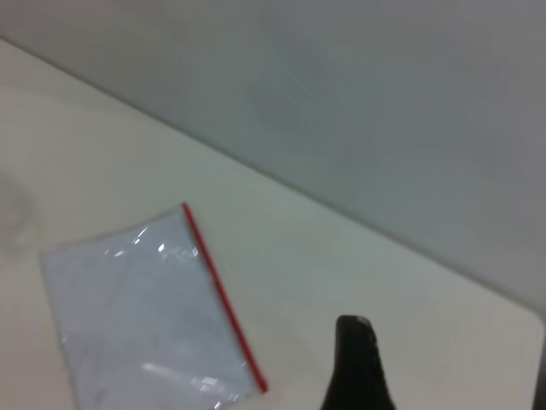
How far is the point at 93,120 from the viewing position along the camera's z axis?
952mm

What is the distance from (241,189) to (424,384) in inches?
16.79

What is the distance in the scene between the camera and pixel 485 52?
56.6cm

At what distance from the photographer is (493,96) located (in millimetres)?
600

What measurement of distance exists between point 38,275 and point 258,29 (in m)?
0.466

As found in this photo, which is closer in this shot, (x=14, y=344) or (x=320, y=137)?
(x=14, y=344)

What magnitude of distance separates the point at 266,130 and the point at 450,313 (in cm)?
41.2

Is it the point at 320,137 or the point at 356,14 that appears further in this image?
the point at 320,137

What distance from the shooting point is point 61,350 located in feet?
2.282

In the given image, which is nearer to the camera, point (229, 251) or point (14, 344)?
point (14, 344)

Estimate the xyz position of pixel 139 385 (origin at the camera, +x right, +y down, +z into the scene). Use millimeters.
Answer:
(-168, 230, 683)

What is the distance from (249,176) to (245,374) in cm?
36.0

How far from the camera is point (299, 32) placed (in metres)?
0.664

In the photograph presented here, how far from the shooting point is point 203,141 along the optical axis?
3.119ft

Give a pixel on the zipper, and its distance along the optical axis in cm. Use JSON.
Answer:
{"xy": [223, 299], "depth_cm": 77.6}

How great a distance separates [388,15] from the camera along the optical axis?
1.932 ft

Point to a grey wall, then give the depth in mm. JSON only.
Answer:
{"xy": [384, 110], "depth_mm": 693}

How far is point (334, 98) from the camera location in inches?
28.38

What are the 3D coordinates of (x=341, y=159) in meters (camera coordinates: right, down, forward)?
(0.115, -0.078, 0.811)
